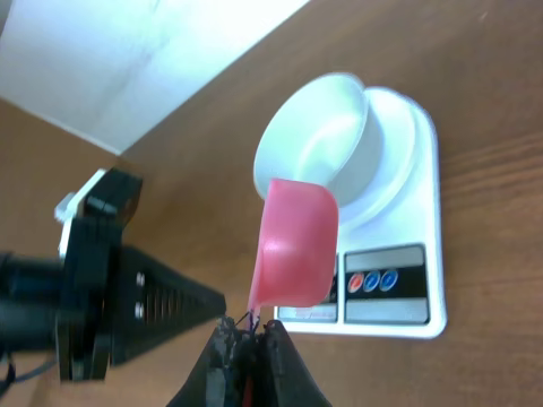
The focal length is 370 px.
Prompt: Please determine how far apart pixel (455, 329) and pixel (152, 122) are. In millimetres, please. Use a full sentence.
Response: The estimated distance from pixel (152, 122) to pixel (455, 329) is 845 millimetres.

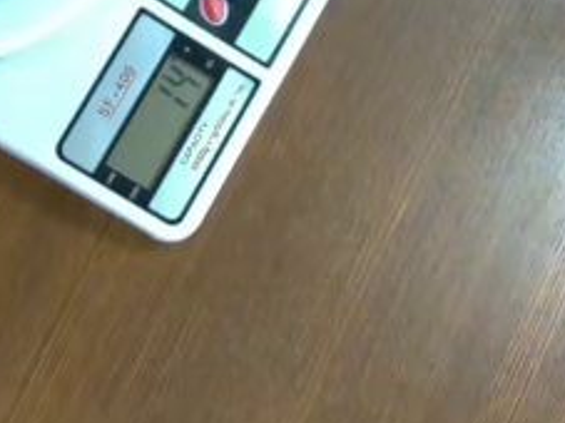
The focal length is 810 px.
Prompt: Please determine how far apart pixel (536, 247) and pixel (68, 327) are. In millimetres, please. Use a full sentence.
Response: The estimated distance from pixel (68, 327) to pixel (536, 247) is 195 millimetres.

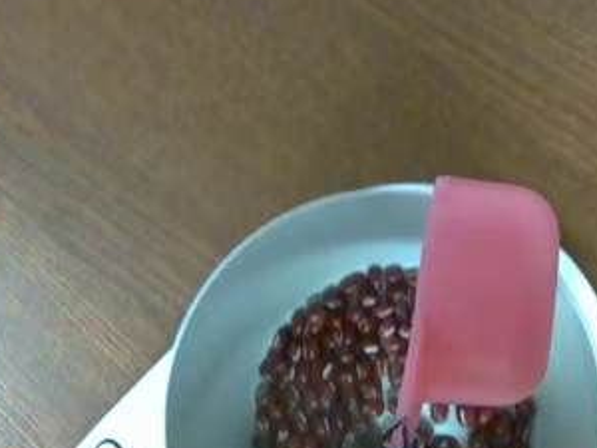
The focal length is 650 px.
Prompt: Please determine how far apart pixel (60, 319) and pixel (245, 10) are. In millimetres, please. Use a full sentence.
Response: The estimated distance from pixel (245, 10) to pixel (60, 319) is 164 millimetres.

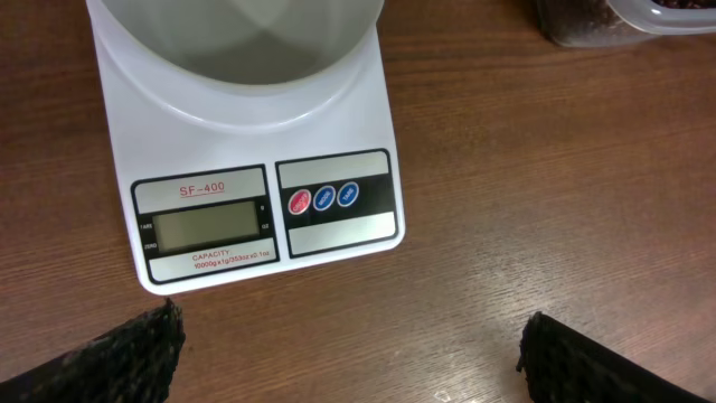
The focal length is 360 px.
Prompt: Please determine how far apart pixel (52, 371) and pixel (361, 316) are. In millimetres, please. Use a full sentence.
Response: The estimated distance from pixel (361, 316) to pixel (52, 371) is 187 millimetres.

